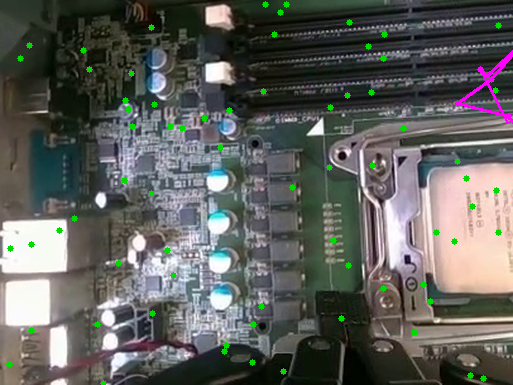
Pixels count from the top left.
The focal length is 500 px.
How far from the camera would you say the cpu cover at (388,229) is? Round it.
0.17 m.
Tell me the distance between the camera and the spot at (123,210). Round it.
0.20 m.
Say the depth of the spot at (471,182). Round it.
0.16 m.
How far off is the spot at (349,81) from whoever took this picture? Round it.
0.18 m.
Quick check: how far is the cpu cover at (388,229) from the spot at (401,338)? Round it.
0.04 m.
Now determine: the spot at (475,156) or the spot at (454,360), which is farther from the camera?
The spot at (475,156).
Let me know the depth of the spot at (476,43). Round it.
0.17 m.
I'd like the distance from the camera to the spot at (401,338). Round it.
0.17 m.
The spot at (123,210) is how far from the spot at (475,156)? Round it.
0.13 m.
